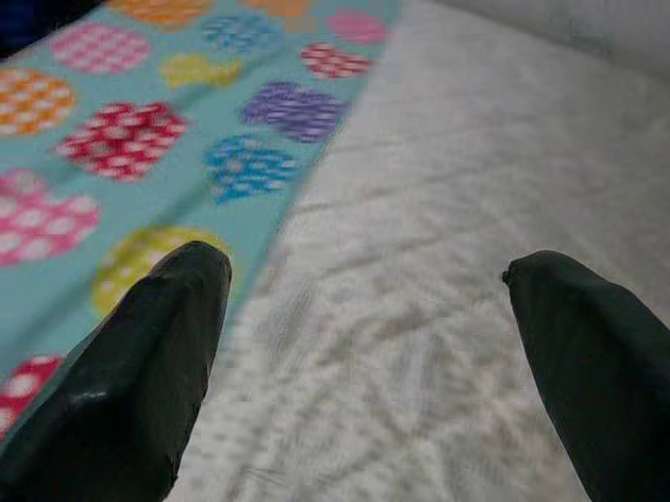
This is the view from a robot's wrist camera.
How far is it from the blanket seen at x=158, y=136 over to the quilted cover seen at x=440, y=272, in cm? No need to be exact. 27 centimeters
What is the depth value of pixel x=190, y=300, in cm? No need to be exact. 7 centimeters
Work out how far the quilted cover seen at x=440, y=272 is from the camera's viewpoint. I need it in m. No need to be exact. 0.35 meters
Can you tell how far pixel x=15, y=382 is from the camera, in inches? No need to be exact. 9 inches
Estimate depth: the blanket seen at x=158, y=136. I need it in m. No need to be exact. 0.38 meters
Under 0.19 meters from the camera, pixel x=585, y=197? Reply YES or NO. NO
